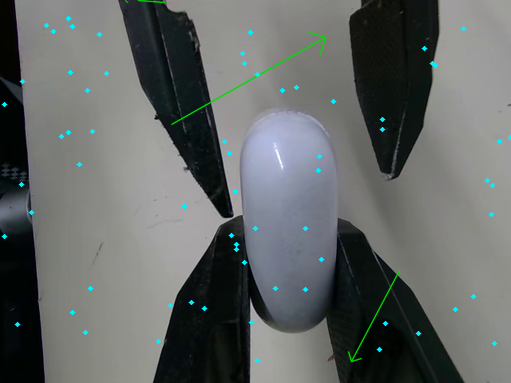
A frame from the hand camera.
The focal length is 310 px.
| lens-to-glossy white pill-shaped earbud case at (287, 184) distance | 2.4 in |
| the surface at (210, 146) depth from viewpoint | 3.1 in |
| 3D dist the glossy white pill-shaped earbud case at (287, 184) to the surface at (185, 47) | 1.6 in |
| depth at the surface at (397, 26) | 3.1 in |
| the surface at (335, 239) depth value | 2.7 in |
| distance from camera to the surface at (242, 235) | 3.0 in |
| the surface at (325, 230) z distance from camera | 2.5 in |
